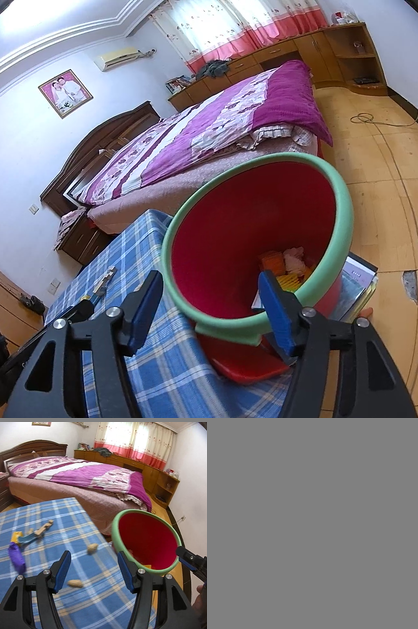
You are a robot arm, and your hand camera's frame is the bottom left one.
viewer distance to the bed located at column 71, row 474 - 76.7 cm
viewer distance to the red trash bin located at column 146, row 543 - 41.6 cm
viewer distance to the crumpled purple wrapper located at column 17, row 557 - 13.4 cm
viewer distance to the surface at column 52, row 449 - 162.9 cm
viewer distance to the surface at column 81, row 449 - 250.7 cm
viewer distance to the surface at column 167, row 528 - 31.7 cm
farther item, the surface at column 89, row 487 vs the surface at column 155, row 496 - the surface at column 155, row 496
